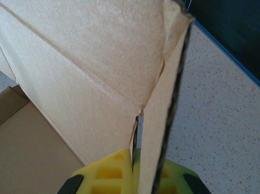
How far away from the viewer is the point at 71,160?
0.281 metres

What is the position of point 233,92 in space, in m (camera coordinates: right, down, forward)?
(0.211, -0.012, 0.323)

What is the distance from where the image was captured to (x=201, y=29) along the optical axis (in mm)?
402

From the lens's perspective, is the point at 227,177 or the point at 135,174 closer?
the point at 135,174

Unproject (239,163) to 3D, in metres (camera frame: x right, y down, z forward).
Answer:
(0.186, 0.112, 0.268)

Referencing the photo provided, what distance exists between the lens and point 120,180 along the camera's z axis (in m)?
0.061

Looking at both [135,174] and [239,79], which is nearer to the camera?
[135,174]

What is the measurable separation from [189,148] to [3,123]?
364 mm

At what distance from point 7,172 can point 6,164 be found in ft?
0.044

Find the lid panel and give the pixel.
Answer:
(93, 52)

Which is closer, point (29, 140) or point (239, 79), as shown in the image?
point (29, 140)

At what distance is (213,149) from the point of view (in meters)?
0.279

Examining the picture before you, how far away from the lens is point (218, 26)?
0.381 metres

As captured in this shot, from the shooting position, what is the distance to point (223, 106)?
31.2 cm

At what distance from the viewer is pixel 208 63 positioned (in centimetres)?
35.6

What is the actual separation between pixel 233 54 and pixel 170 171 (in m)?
0.409

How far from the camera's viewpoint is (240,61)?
1.199 feet

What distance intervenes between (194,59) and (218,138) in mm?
177
